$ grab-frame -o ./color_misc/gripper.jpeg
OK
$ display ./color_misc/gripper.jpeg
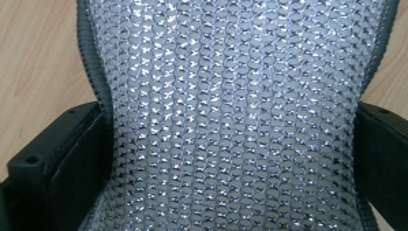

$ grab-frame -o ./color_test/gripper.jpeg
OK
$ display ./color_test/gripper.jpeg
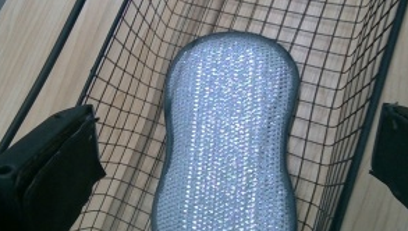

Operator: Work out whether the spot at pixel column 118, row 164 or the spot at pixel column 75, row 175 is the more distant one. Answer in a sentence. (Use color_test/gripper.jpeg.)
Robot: Between the spot at pixel column 118, row 164 and the spot at pixel column 75, row 175, the greater distance from the camera belongs to the spot at pixel column 118, row 164.
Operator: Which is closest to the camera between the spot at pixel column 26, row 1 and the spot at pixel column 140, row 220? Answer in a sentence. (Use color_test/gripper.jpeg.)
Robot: Between the spot at pixel column 26, row 1 and the spot at pixel column 140, row 220, the one that comes first in depth is the spot at pixel column 140, row 220.
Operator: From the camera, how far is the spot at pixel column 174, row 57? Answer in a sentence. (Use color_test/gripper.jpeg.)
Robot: The camera is separated from the spot at pixel column 174, row 57 by 0.238 metres.
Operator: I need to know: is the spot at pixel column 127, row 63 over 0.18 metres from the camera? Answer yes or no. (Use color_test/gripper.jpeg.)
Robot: yes
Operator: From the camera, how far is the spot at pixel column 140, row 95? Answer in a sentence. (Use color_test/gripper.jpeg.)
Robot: Along the camera's viewing axis, the spot at pixel column 140, row 95 is 0.254 metres out.
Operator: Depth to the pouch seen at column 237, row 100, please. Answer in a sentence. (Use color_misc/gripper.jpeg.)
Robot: From the lens, the pouch seen at column 237, row 100 is about 0.077 metres away.
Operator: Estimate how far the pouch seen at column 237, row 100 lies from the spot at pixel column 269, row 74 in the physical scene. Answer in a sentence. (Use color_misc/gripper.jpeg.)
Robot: Measured point to point, the spot at pixel column 269, row 74 and the pouch seen at column 237, row 100 are 0.011 metres apart.
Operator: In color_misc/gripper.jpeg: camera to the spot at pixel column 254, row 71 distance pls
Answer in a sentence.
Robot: The distance from the camera to the spot at pixel column 254, row 71 is 0.076 metres.
